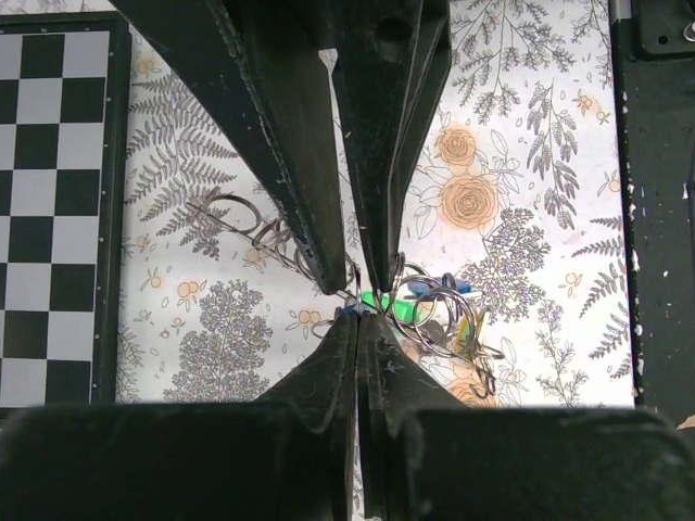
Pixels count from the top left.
The z-distance from the camera to pixel (148, 114) is 37.8 cm.
From the lens, pixel (59, 297) is about 35.5 cm away.
distance from pixel (148, 53) to pixel (148, 114) is roughly 5.0 cm
Straight-line distance, pixel (660, 50) to pixel (59, 297): 47.0 cm.
Ranking pixel (660, 50) and pixel (148, 53) by depth, the farther comes out as pixel (148, 53).
Along the camera's viewing axis, pixel (503, 351) is 32.5 cm out.
